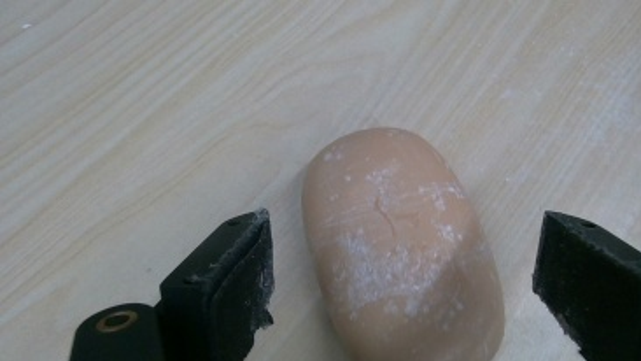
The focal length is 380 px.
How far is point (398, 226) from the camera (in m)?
0.12
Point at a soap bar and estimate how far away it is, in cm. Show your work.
Location: (408, 281)
Opposite edges: (321, 287), (482, 233)
Size in pixels = √((482 - 321)² + (287 - 233)²) = 170 px
Physical size ≈ 5.5 cm
Distance from the camera = focal length × physical size / size in pixels = 380 × 5.5 / 170 = 12.3 cm
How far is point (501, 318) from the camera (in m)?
0.12
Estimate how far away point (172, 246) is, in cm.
14.3
